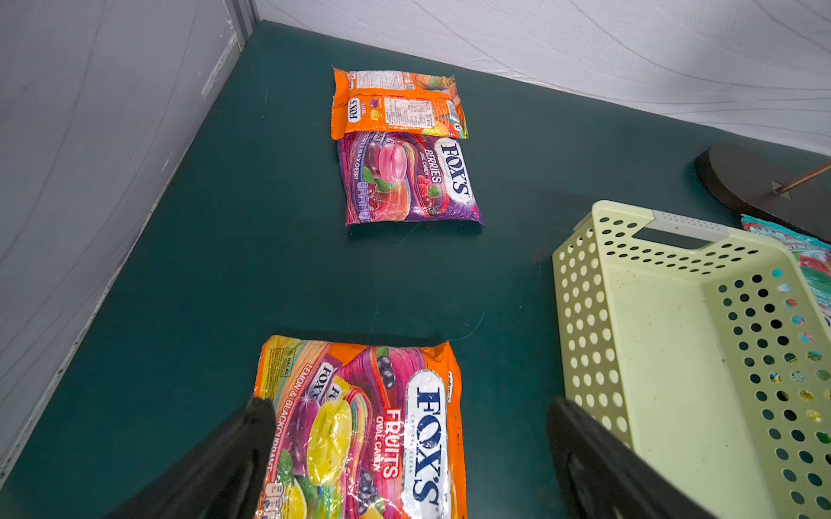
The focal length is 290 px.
- Could you tell me the width of the berry packet at pixel (402, 171)? Use centimetres. Format: JSON
- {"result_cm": 14.1}
